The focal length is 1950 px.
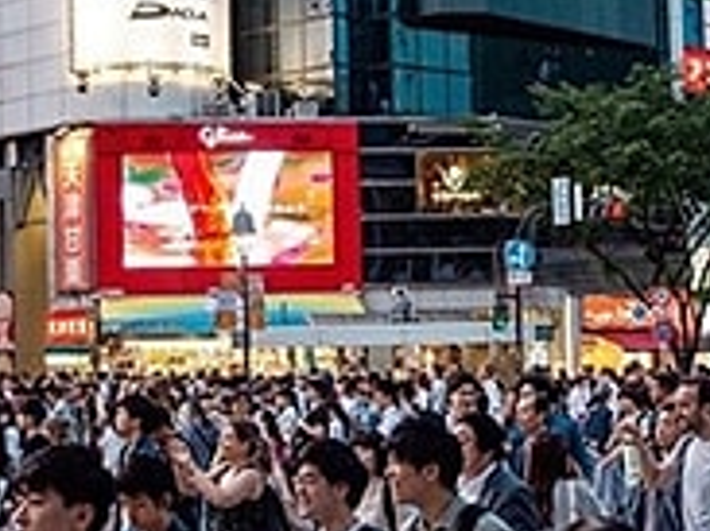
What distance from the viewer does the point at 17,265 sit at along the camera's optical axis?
53500mm

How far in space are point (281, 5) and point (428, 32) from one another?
440 centimetres

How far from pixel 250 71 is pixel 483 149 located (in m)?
7.00

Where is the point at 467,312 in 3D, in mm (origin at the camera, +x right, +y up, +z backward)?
(3025, -1249, -52858)

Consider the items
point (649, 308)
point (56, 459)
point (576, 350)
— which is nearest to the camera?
point (56, 459)

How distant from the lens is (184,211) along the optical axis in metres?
50.0

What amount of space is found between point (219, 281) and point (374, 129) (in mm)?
6490

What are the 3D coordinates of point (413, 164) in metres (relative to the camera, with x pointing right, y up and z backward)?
(1.59, 2.78, -53.59)

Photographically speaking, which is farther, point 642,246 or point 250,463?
point 642,246

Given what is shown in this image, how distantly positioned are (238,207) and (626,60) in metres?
17.3

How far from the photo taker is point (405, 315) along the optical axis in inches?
2031

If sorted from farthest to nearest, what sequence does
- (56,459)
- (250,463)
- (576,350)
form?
(576,350) > (250,463) > (56,459)

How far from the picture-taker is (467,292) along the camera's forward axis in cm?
5385

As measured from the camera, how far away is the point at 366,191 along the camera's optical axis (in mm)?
53453

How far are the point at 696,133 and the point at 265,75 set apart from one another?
12.8 m

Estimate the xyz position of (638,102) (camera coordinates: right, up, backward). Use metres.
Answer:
(6.98, 4.03, -48.37)

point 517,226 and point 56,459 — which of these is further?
point 517,226

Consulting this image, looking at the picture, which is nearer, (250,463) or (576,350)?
(250,463)

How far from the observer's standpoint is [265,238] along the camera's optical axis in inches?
1994

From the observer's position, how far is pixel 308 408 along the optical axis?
2386 cm

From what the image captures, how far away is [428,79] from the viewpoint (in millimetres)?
55218

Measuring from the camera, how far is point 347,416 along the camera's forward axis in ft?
73.0

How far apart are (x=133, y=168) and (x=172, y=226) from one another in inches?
71.0
